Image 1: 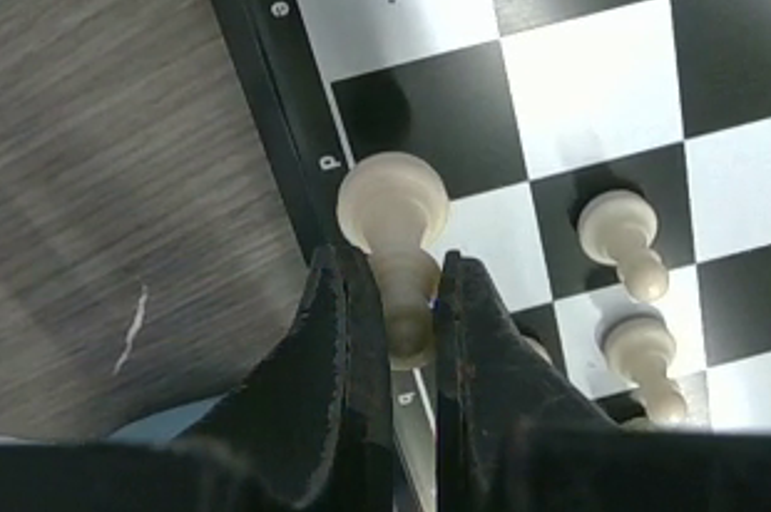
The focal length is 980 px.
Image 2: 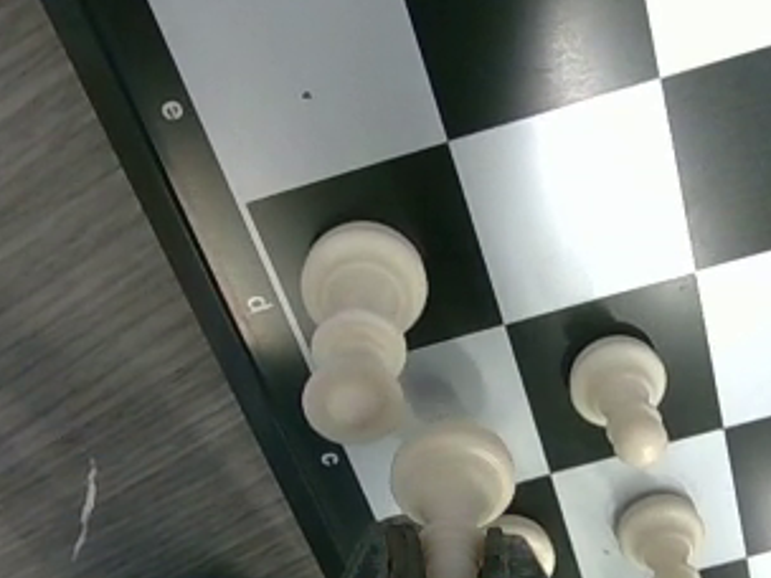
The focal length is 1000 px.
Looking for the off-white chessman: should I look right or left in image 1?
right

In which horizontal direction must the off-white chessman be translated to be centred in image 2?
left

